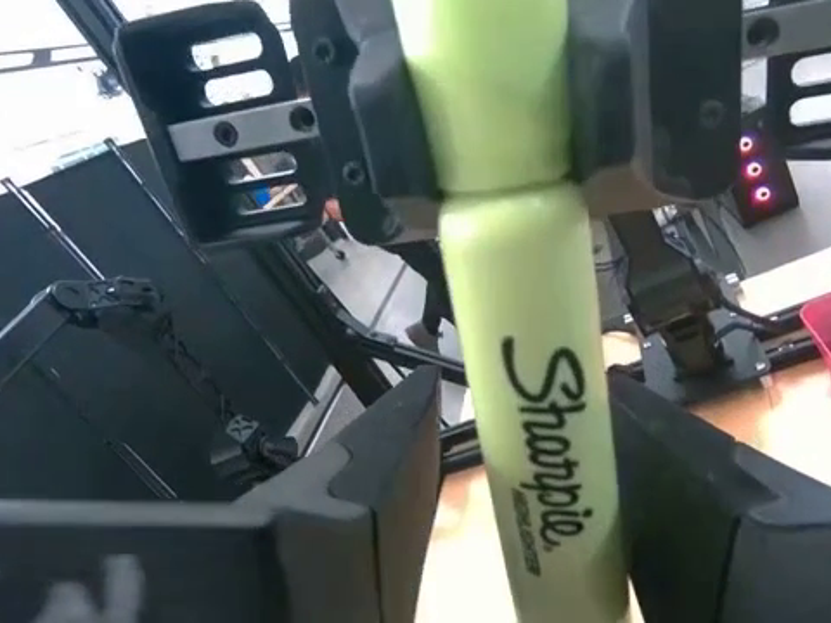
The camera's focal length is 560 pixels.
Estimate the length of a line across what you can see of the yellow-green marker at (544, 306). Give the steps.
Real size ~ 1.6 cm
Edge pixels: (456, 316), (595, 301)
Apparent size = sqrt((595 - 456)**2 + (316 - 301)**2) = 140 px
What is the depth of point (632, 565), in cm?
8.6
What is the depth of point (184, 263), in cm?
268.8
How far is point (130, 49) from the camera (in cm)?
13.0
